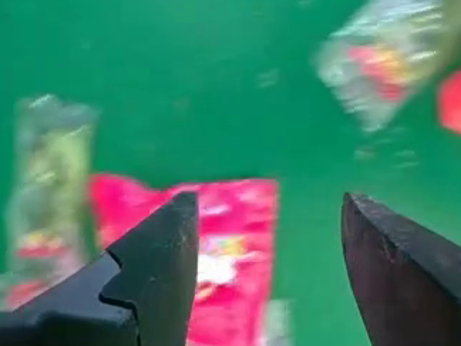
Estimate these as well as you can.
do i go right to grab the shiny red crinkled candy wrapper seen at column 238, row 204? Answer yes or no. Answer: No
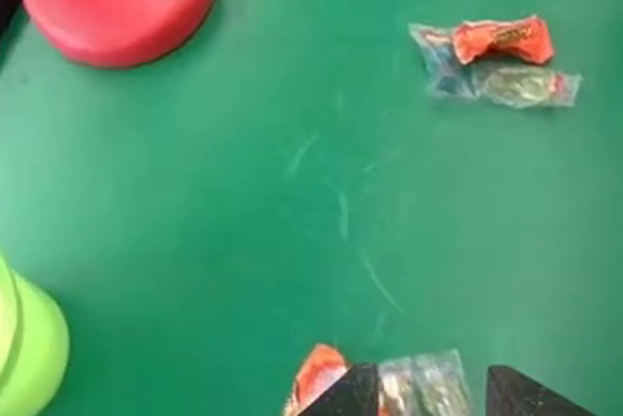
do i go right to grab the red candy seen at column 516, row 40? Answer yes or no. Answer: Yes
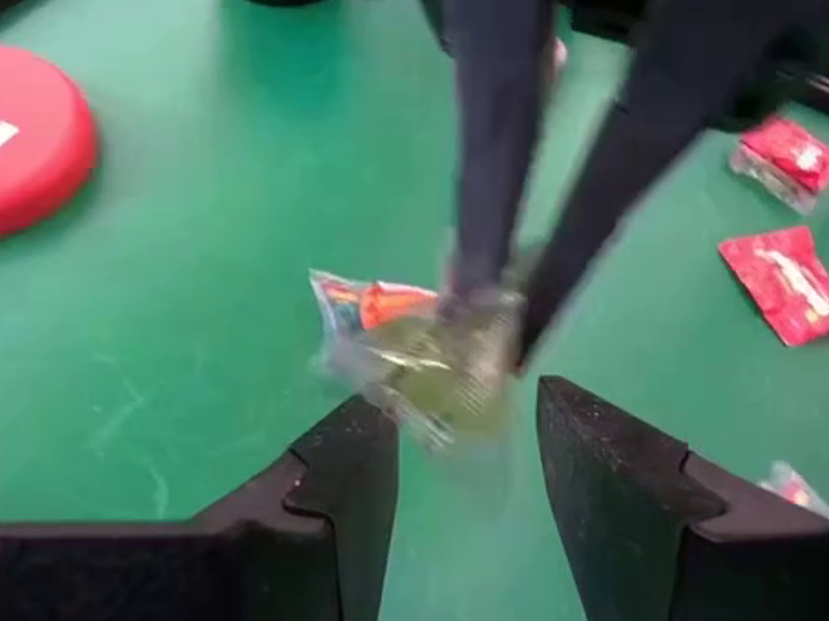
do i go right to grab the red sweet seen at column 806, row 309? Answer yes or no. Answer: Yes
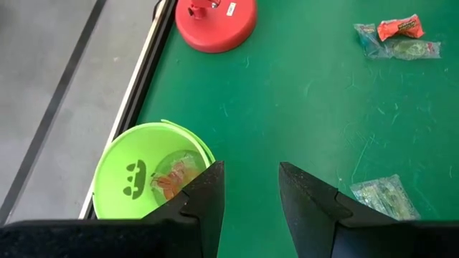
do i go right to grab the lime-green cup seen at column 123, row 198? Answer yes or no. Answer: No
